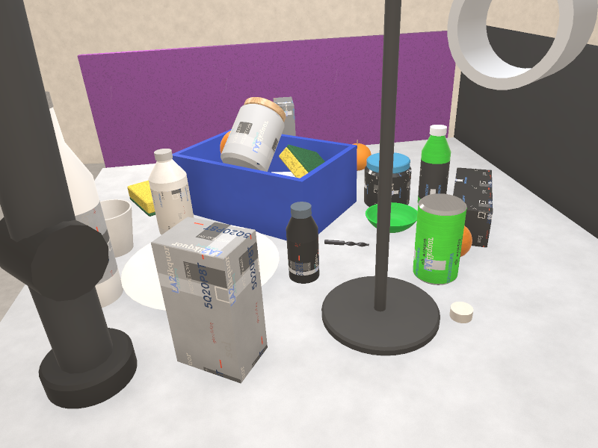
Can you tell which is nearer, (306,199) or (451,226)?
(451,226)

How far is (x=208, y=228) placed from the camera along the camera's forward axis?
522 mm

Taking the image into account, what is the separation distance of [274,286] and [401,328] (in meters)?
0.207

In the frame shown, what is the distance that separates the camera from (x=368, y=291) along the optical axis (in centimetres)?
66.5

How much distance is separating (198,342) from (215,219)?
399 millimetres

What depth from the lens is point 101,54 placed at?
114.1cm

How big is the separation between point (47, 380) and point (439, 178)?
703 mm

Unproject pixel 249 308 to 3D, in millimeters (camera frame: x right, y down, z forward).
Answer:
(-56, 96, 531)

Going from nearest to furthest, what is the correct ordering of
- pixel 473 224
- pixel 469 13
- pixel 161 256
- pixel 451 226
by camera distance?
pixel 469 13 < pixel 161 256 < pixel 451 226 < pixel 473 224

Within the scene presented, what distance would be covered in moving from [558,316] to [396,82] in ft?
1.262

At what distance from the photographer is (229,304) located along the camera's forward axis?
490mm

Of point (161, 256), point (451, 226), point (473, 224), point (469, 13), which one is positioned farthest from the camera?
point (473, 224)

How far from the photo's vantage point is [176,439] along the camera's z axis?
1.580ft

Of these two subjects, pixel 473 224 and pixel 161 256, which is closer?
pixel 161 256

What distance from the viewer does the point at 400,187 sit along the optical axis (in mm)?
884

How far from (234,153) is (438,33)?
729mm

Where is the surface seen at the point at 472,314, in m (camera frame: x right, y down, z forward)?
(0.227, 0.119, 0.616)

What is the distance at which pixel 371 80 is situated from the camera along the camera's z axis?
125.5 cm

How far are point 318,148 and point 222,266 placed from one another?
1.721 ft

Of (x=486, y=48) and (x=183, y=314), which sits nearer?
(x=486, y=48)

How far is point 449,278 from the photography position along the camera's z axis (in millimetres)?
688

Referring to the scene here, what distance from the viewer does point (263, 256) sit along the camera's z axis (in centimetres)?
76.1

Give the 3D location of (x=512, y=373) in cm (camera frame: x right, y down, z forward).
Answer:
(24.4, 17.1, 53.8)
